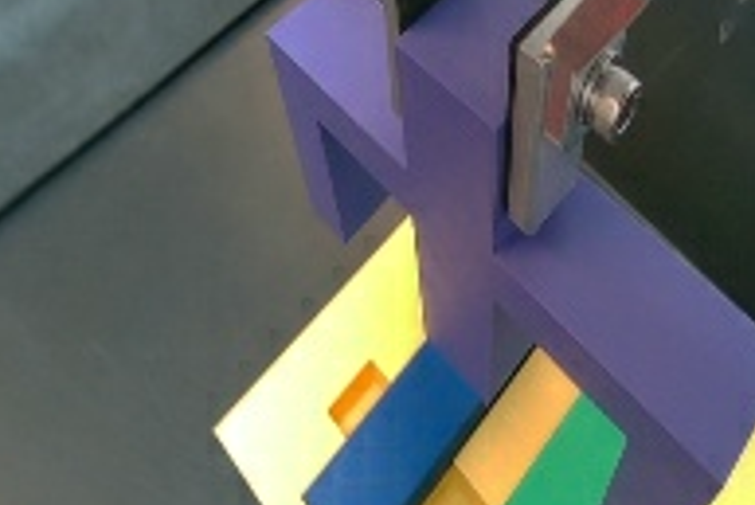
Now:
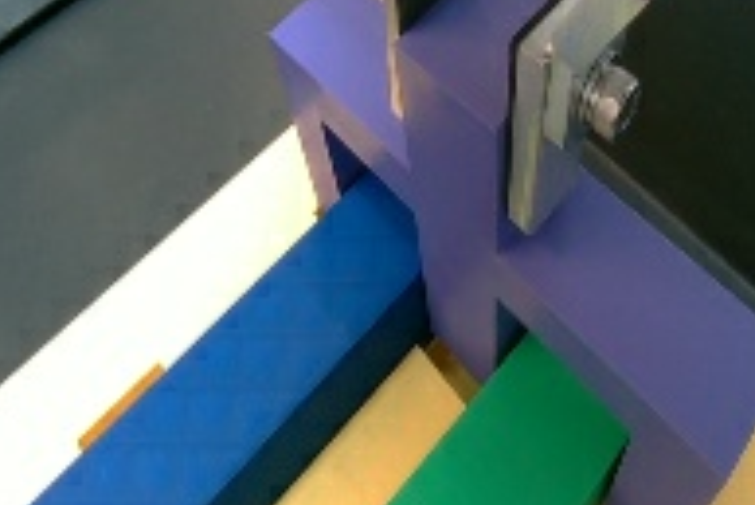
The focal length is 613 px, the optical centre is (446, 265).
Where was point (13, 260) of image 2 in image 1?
[199, 276]
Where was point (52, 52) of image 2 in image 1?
[192, 102]
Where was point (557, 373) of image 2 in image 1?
hidden
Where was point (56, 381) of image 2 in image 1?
[303, 372]
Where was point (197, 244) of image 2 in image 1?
[381, 277]
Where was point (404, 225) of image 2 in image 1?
hidden
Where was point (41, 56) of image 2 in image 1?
[183, 105]
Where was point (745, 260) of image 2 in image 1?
[723, 281]
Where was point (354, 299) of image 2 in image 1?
hidden
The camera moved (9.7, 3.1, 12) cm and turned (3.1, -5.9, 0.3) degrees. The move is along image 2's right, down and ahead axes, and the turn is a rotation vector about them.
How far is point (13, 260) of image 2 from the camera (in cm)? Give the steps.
Same point in image 1: (199, 276)
Lens distortion: small
With the camera's turn undone = (199, 276) rotated by (-3.1, 5.9, -0.3) degrees = (269, 309)
Shift in x = 269 - 13 = 256 px
Pixels from centre = 269 - 446 = -177 px
Depth = (focal length * move right - pixels from centre * move ahead) / shift = (613 * 9.7 - (-177) * 12) / 256 = (5946.1 - (-2124)) / 256 = 8070.1 / 256 = 31.5 cm
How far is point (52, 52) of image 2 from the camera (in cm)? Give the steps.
Same point in image 1: (192, 102)
Lens distortion: small, but non-square pixels can throw off triangulation
Estimated depth: about 37.7 cm
